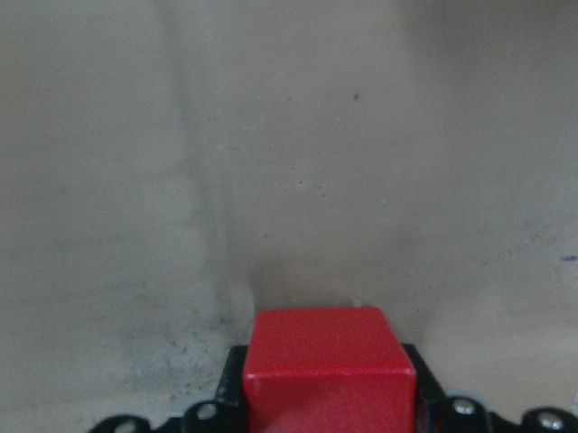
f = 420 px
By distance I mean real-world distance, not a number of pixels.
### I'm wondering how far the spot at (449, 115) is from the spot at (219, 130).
85 mm.

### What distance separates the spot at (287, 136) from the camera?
157 mm.

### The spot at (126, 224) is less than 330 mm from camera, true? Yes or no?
Yes.

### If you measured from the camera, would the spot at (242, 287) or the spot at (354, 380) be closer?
The spot at (354, 380).

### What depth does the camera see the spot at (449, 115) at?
155 mm.

